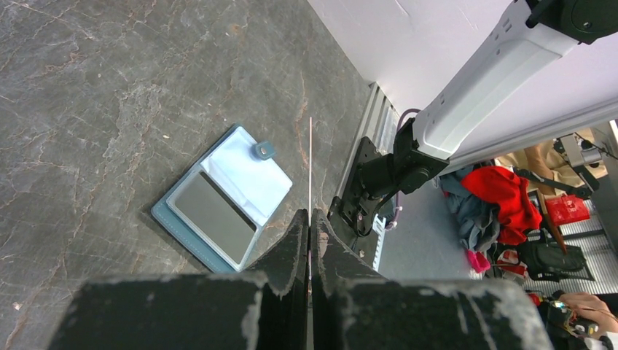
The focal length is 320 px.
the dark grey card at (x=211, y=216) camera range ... 30.2 cm
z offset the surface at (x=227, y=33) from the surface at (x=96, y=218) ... 18.0 cm
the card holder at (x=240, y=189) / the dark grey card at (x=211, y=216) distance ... 5.2 cm
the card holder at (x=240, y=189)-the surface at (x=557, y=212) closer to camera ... The card holder at (x=240, y=189)
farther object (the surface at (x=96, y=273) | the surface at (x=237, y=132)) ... The surface at (x=237, y=132)
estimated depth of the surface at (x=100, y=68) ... 28.1 cm
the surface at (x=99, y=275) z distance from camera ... 23.3 cm
